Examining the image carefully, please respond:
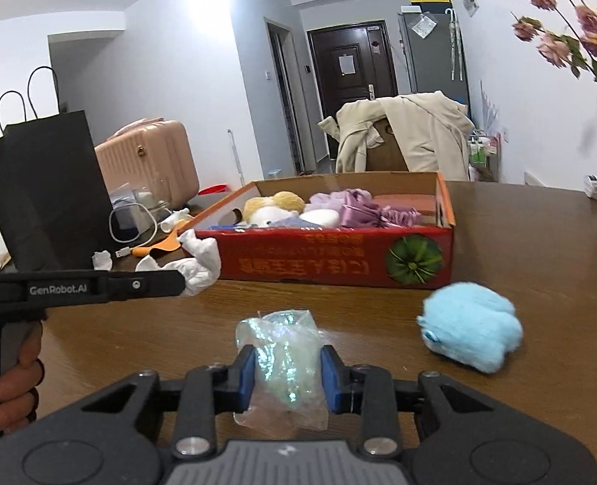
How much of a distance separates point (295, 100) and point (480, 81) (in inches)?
100.99

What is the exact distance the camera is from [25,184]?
37.4 cm

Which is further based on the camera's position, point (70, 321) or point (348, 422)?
point (70, 321)

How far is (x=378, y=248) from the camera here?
1.007ft

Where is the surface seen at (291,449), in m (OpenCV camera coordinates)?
(-0.001, 0.038, 0.050)

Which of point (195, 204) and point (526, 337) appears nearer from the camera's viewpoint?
point (526, 337)

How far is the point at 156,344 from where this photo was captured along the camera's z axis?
0.30 meters

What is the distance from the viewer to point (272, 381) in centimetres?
12.8

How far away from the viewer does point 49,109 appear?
2.05 metres

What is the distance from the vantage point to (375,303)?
0.31m

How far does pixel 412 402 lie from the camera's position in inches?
3.39

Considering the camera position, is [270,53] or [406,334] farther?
[270,53]

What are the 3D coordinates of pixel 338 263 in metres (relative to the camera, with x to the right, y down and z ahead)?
(0.042, 0.021, 0.332)

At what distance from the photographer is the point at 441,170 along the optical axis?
1.05 m

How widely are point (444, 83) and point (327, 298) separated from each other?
9.821ft

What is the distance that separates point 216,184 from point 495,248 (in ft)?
10.35

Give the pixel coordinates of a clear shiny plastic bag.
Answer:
[283, 354]

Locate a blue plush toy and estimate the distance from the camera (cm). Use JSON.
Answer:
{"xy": [472, 332], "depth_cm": 20.3}

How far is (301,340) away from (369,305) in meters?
0.18
